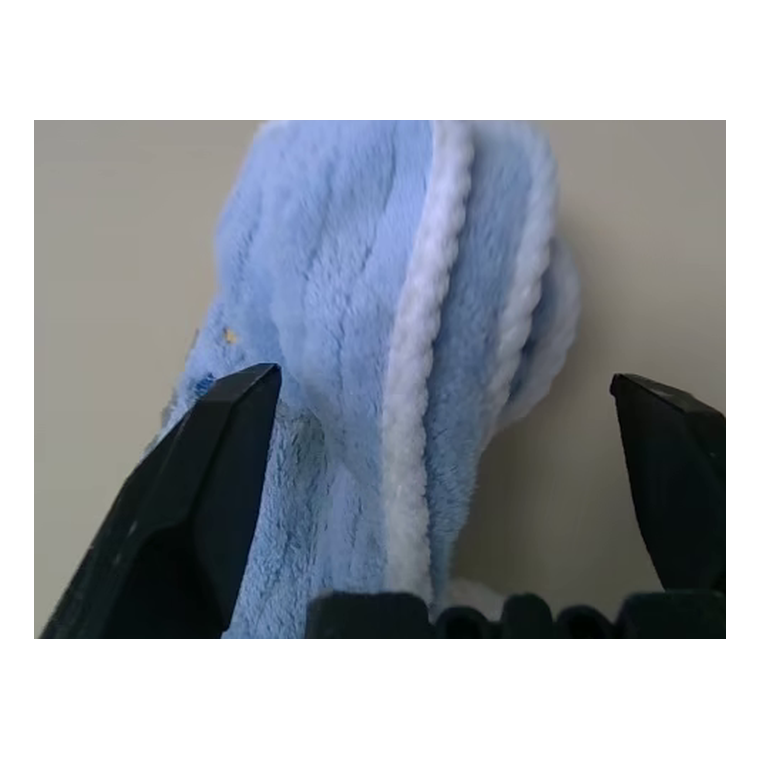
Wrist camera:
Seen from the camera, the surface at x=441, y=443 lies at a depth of 11.8cm.
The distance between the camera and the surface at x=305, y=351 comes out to 12.8cm.
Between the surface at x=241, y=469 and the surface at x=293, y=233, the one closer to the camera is the surface at x=241, y=469.
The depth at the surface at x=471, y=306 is 11.5cm.
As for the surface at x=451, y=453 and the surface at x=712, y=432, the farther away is the surface at x=451, y=453.
